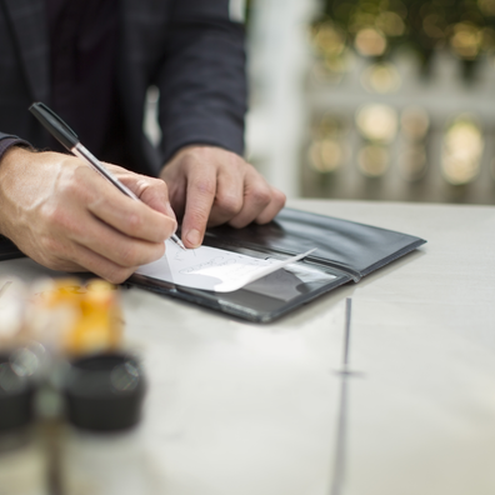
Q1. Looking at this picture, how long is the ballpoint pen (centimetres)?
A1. Maybe 14.0 centimetres.

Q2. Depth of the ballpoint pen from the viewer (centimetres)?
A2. Roughly 51.3 centimetres.

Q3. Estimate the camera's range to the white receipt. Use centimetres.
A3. It's 50.3 centimetres away.

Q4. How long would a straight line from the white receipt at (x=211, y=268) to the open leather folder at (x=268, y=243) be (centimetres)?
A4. Looks like 7.4 centimetres.

